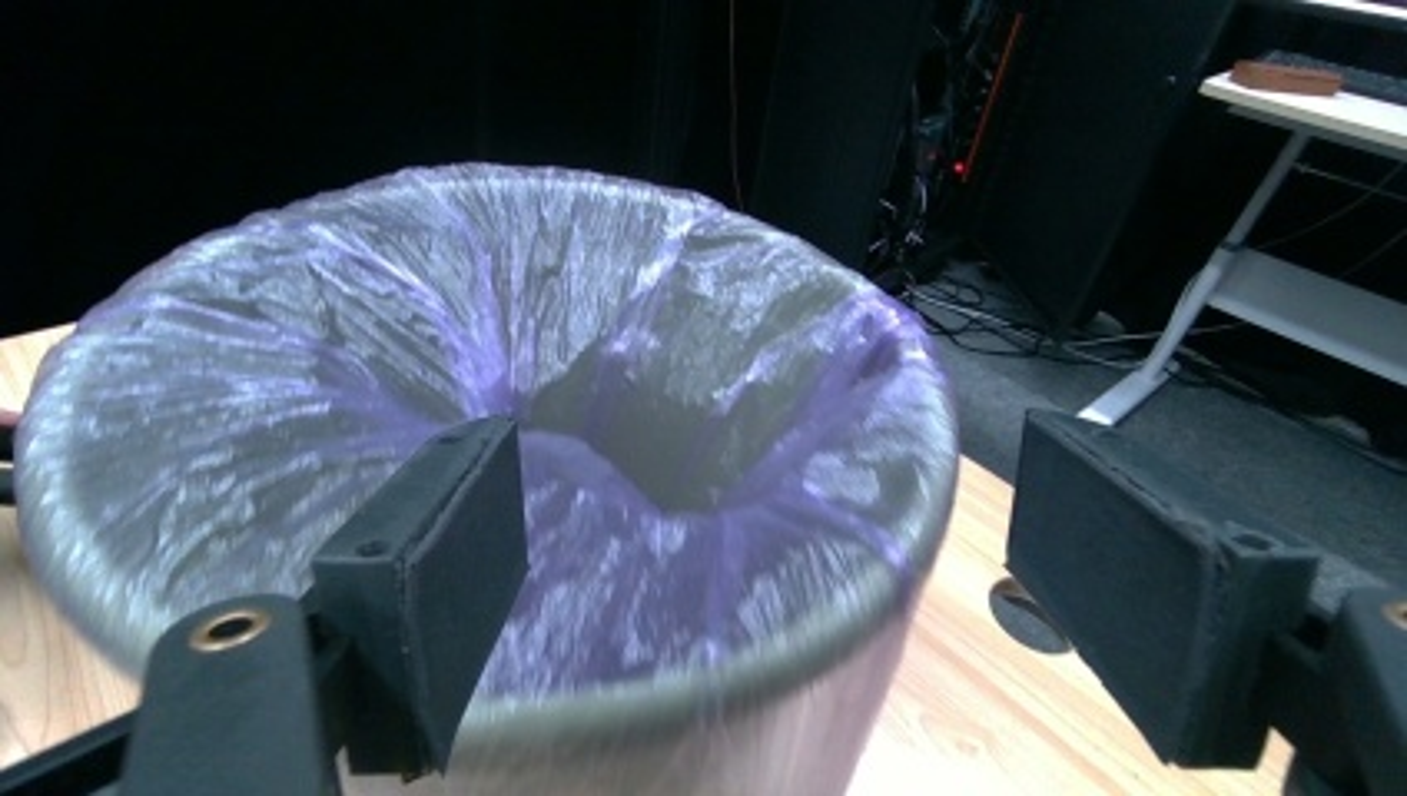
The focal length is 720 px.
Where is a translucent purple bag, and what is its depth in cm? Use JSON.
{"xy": [549, 412], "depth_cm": 24.3}
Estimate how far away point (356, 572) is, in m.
0.063
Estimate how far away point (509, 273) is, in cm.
24.0
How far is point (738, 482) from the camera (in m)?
0.234
